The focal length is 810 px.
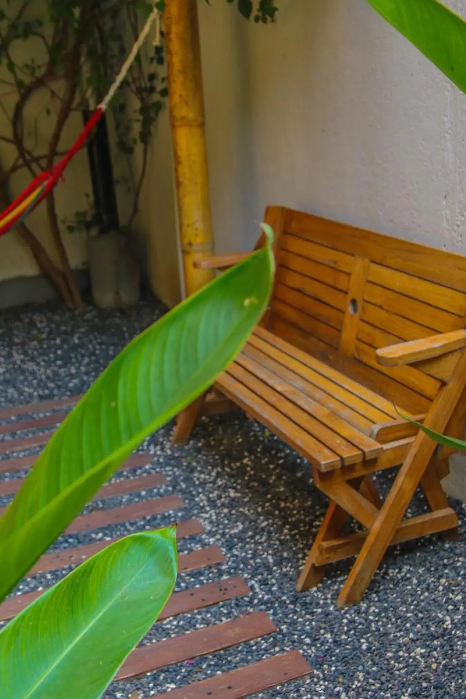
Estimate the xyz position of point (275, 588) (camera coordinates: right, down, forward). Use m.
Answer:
(0.12, 0.68, 2.30)

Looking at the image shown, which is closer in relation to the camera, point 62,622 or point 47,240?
point 62,622

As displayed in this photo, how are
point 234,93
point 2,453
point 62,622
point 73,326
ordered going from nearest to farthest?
point 62,622 → point 2,453 → point 234,93 → point 73,326

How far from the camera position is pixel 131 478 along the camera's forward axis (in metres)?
3.01

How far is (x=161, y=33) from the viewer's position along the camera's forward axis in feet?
11.3

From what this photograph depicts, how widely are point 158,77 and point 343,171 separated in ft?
6.88

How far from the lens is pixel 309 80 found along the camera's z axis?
124 inches

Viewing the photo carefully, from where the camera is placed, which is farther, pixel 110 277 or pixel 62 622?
pixel 110 277

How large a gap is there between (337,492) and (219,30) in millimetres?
2594

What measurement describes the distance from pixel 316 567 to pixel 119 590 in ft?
4.95

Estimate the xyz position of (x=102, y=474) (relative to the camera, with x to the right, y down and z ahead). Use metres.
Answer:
(-0.09, 0.09, 0.57)

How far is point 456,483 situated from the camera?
268cm

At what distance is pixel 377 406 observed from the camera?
2.36 meters

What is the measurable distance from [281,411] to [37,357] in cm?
217

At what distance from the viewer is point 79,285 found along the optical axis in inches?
213

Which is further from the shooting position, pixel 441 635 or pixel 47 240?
pixel 47 240

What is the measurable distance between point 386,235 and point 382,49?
624mm

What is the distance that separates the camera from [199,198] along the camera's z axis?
3.35 meters

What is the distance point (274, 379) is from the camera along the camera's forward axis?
8.64ft

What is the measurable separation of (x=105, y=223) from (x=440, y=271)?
334 cm

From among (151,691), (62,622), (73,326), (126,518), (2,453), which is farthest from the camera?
(73,326)

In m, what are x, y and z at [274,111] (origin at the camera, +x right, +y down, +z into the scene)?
(0.18, -1.02, 3.48)

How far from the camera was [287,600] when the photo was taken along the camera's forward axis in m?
2.24
